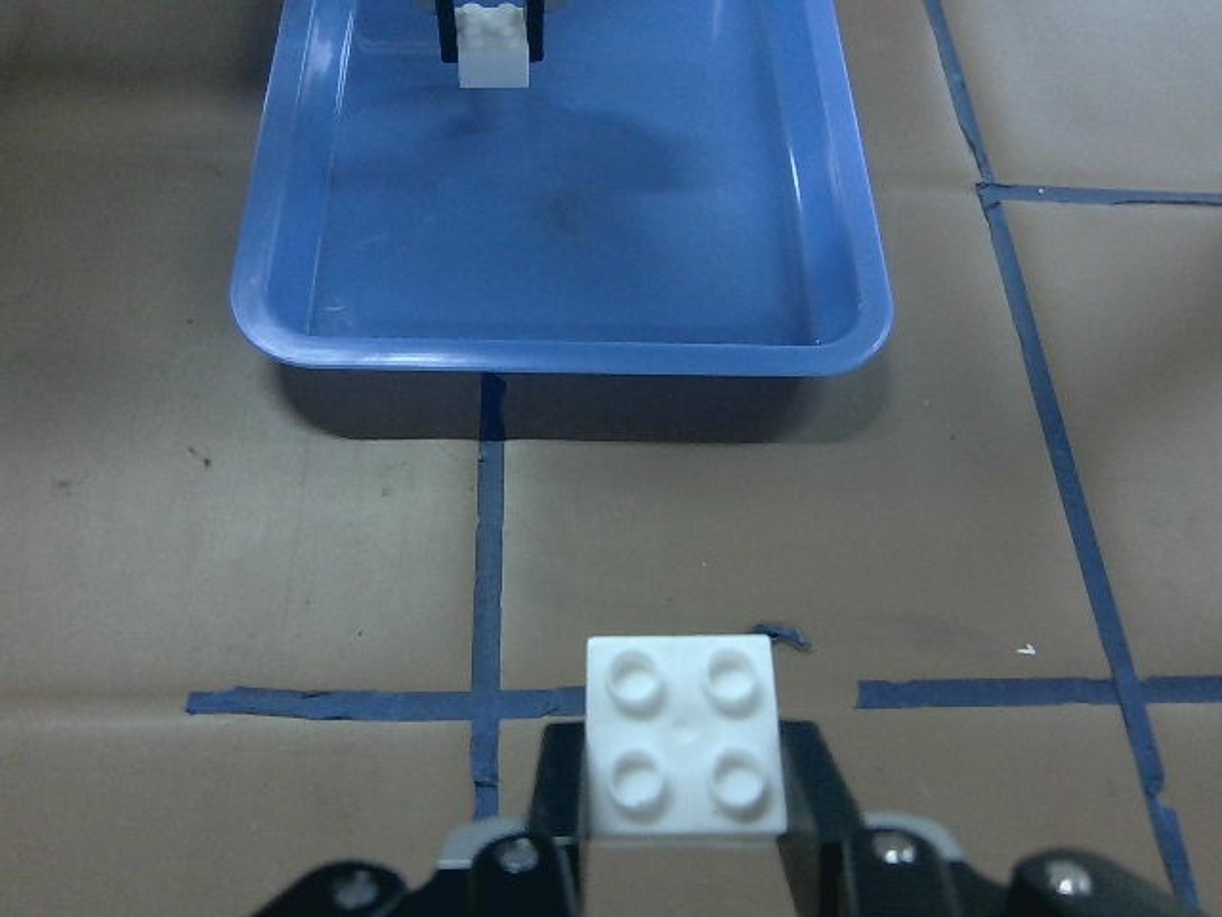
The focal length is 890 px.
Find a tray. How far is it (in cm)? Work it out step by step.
Location: (652, 211)
Opposite edges: (251, 188), (867, 188)
Size in the image = 867 − 251 = 616 px
Physical size ≈ 26.1 cm
Depth = focal length × physical size ÷ size in the image = 890 × 26.1 ÷ 616 = 37.7 cm
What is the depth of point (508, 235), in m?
0.401
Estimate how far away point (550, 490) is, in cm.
35.0
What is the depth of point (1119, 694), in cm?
33.2
